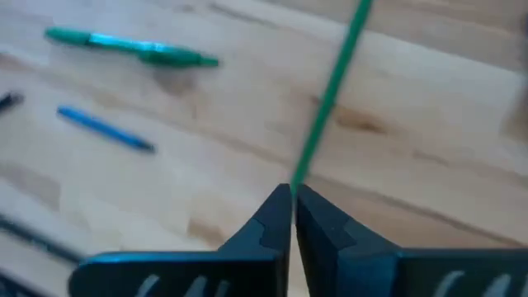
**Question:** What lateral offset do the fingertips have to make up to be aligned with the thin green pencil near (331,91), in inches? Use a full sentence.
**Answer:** I need to move sideways to line up with the thin green pencil near (331,91), and the move is 1.1 inches to the right.

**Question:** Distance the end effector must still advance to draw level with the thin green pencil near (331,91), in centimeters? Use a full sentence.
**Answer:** Counting only the direction the gripper points, the thin green pencil near (331,91) is ahead of the jaw tips by 7.2 centimeters.

